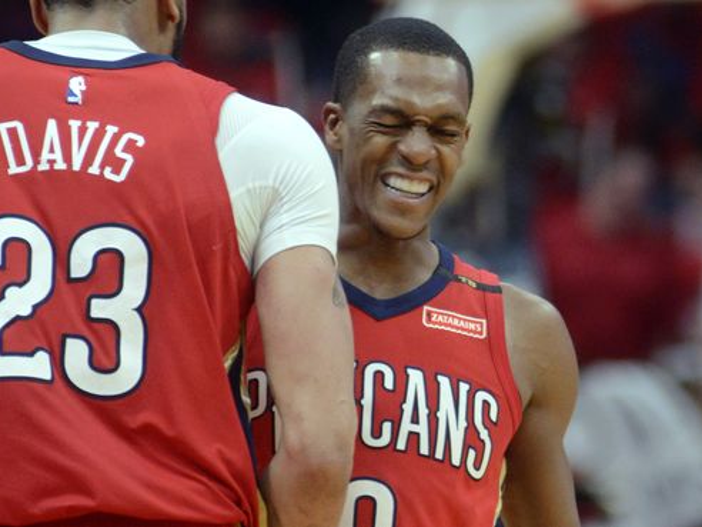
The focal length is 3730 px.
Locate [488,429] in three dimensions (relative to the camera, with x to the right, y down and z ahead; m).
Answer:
(0.29, 0.35, 7.78)

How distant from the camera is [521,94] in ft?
63.0

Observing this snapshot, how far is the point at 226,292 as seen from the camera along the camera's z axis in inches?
251

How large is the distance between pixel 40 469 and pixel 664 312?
1347 centimetres

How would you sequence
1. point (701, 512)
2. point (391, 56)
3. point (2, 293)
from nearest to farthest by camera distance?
point (2, 293) < point (391, 56) < point (701, 512)

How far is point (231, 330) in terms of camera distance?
6.44 metres

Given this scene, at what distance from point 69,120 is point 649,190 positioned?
13.4 meters

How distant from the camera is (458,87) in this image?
25.4 feet

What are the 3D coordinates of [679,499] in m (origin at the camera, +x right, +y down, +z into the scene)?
(1.71, 1.22, 19.36)

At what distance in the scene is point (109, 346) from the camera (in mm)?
6108

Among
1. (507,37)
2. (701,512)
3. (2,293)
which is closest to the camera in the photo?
(2,293)

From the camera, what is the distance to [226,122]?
6.46 metres

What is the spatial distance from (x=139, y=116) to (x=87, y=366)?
0.52 metres

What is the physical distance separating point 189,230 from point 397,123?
4.98 ft

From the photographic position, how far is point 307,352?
631 centimetres

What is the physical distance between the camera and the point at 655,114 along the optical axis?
20.4 meters

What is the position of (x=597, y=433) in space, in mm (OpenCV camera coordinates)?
(1244, 858, 18820)

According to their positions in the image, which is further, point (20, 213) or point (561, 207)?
point (561, 207)

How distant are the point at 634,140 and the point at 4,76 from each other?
13841mm

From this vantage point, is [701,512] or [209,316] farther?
[701,512]

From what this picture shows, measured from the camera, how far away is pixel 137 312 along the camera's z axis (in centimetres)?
614

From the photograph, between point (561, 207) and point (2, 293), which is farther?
point (561, 207)

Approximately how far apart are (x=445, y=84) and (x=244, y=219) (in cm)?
142
